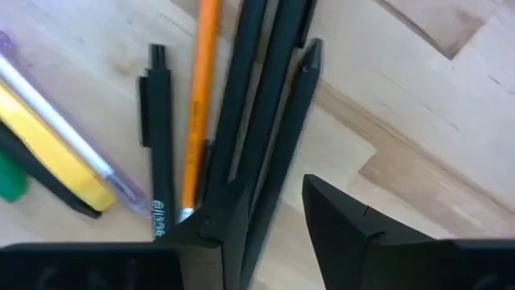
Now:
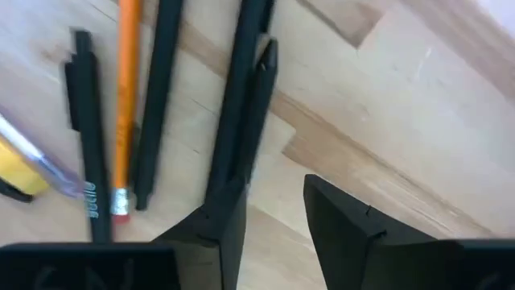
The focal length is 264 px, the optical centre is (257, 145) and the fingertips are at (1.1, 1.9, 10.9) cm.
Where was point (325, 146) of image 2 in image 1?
[407, 166]
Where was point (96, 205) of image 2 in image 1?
[163, 224]
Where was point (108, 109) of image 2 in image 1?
[181, 127]
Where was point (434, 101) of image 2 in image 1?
out of view
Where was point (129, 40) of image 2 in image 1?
[207, 55]
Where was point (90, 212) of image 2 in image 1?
[157, 230]
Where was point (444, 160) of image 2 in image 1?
out of view
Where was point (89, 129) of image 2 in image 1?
[160, 146]
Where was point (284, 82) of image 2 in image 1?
[368, 98]
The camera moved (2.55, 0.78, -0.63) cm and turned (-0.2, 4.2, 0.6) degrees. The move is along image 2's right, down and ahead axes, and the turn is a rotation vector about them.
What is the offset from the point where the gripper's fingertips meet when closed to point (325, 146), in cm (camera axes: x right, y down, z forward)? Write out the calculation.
In image 1: (407, 166)
Lens distortion: small
Corrected for the turn = (407, 166) rotated by (0.2, -4.2, -0.6) degrees = (383, 163)
Shift in x = 383 − 325 = 58 px
Pixels from centre = 383 − 257 = 126 px
Depth = (focal length × move right − pixels from centre × move ahead) / shift = (264 × 2.55 − 126 × (-0.63)) / 58 = (673.2 − (-79.38)) / 58 = 752.58 / 58 = 13.0 cm
Right of the camera = (x − centre x) × depth / focal length = (325 − 257) × 13.0 / 264 = 3.3 cm
Down from the camera = (y − centre y) × depth / focal length = (146 − 145) × 13.0 / 264 = 0.0 cm
Offset = (right, down, depth) − fingertips = (3.3, 0.0, 13.0) − (1.1, 1.9, 10.9) = (2.2, -1.9, 2.1) cm
Between the fingers? no
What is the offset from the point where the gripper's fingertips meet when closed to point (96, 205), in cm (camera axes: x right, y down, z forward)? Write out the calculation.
In image 1: (163, 224)
Lens distortion: small
Corrected for the turn = (163, 224) rotated by (0.2, -4.2, -0.6) degrees = (142, 226)
Shift in x = 142 − 96 = 46 px
Pixels from centre = 142 − 257 = -115 px
Depth = (focal length × move right − pixels from centre × move ahead) / shift = (264 × 2.55 − (-115) × (-0.63)) / 46 = (673.2 − 72.45) / 46 = 600.75 / 46 = 13.1 cm
Right of the camera = (x − centre x) × depth / focal length = (96 − 257) × 13.1 / 264 = -8.0 cm
Down from the camera = (y − centre y) × depth / focal length = (205 − 145) × 13.1 / 264 = 3.0 cm
Offset = (right, down, depth) − fingertips = (-8.0, 3.0, 13.1) − (1.1, 1.9, 10.9) = (-9.1, 1.1, 2.2) cm
Between the fingers? no
